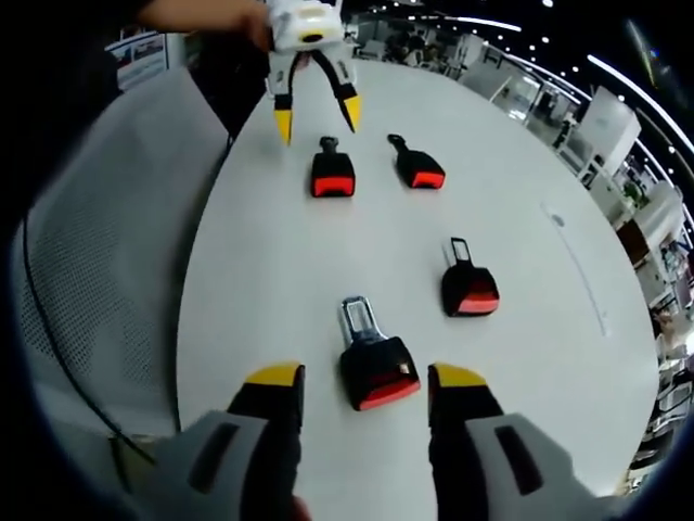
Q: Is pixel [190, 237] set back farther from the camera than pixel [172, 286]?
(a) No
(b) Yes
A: b
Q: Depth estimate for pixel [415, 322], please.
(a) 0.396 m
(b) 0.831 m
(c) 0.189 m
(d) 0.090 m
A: c
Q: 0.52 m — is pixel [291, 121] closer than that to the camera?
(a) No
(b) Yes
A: b
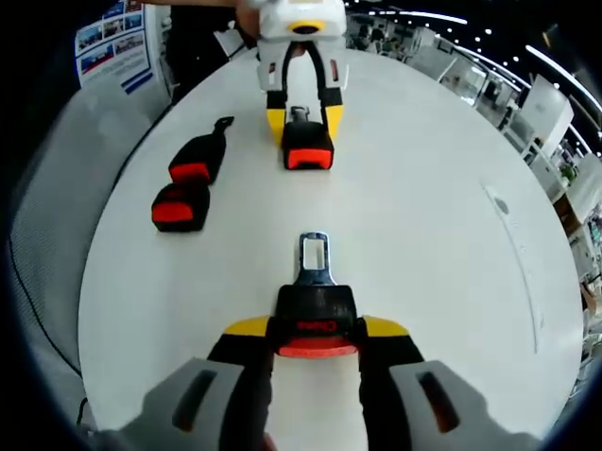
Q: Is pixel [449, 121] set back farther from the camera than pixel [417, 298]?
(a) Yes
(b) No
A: a
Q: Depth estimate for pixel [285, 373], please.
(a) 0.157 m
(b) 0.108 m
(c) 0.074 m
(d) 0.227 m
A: b
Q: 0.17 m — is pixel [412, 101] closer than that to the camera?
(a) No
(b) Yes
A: a
